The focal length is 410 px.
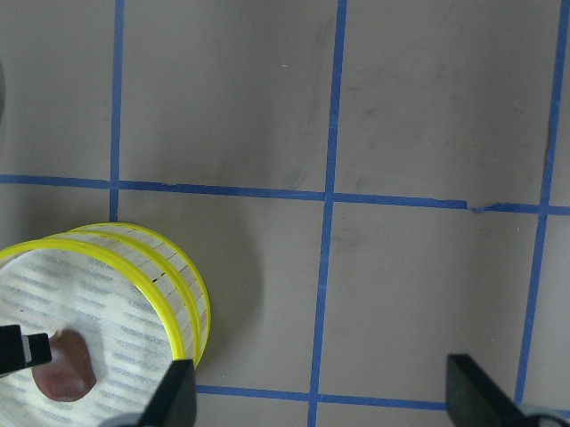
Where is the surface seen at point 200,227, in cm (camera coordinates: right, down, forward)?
(-10.2, 1.9, 46.8)

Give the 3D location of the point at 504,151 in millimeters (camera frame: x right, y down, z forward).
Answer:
(233, -65, 448)

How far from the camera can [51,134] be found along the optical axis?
1.525ft

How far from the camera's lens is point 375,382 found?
1.569 feet

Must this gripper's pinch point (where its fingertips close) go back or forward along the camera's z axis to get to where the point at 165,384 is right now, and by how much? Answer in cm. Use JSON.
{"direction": "back", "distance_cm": 3.5}

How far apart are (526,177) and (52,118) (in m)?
0.531

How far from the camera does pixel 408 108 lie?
17.61 inches

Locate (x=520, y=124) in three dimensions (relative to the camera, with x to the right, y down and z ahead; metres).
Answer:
(0.249, -0.094, 0.444)

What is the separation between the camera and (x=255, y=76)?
450mm

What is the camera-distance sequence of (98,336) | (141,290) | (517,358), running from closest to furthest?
(141,290) → (98,336) → (517,358)

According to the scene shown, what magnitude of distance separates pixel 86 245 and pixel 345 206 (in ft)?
0.857

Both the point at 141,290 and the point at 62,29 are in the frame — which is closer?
the point at 141,290

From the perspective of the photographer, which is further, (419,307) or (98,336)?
(419,307)

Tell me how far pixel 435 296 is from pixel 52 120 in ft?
1.563

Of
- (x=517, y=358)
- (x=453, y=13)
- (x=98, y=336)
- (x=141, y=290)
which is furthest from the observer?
(x=517, y=358)

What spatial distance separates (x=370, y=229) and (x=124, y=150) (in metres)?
0.290

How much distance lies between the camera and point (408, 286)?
18.34 inches

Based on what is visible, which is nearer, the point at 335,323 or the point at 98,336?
the point at 98,336

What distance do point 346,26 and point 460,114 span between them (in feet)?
0.513

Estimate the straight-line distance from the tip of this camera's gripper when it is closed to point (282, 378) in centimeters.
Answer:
35.0

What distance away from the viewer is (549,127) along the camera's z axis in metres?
0.443

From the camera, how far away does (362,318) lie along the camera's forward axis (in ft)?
1.547

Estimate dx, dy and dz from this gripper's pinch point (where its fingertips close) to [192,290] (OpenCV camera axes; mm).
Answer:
(-114, 24, 275)

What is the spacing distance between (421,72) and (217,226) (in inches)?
11.03

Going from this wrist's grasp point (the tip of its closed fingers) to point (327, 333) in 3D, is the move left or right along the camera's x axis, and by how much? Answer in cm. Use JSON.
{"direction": "right", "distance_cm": 3.2}

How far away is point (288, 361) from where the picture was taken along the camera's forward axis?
480 mm

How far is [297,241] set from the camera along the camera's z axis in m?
0.466
